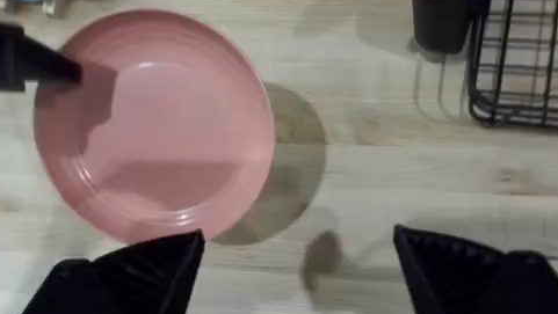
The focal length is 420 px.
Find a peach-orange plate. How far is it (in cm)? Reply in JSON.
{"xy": [154, 134], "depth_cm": 33.4}
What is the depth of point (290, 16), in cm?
47.1
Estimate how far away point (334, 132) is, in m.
0.445
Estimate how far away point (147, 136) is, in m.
0.334
